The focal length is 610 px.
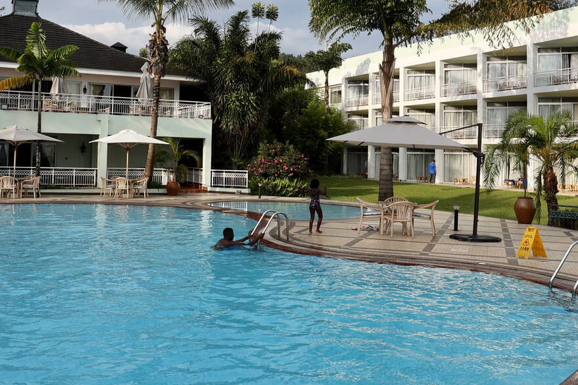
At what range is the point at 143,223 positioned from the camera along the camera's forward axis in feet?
58.0

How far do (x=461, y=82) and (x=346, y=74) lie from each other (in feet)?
41.9

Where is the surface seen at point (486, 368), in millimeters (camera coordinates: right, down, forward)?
(2148, 1890, 6925)

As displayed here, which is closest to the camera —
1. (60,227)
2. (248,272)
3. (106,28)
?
(248,272)

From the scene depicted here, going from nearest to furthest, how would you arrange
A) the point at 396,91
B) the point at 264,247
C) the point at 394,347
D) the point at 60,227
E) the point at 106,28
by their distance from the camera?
the point at 394,347, the point at 264,247, the point at 60,227, the point at 396,91, the point at 106,28

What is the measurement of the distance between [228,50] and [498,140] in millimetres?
16901

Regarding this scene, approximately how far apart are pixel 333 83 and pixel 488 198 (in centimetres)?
2731

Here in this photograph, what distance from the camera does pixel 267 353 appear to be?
24.6 ft

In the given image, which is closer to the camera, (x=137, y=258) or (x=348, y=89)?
(x=137, y=258)

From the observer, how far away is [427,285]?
1058cm

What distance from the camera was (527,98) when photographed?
34.0 metres

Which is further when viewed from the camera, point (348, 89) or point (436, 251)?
point (348, 89)

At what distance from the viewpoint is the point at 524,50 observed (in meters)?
35.4

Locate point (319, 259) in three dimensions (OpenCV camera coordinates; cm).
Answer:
(62, 133, 1259)

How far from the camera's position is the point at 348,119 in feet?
159

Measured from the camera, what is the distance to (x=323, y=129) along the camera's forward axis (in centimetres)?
4016

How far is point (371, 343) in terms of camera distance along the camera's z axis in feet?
25.3

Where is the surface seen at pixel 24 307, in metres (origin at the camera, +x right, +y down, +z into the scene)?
(-3.81, 1.63, 8.92)

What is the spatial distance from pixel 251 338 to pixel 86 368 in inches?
83.4

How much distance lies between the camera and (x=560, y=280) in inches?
403

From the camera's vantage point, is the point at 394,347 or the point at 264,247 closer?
the point at 394,347

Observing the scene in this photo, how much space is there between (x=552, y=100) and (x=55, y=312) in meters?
31.5

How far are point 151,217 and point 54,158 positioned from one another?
12.9 metres
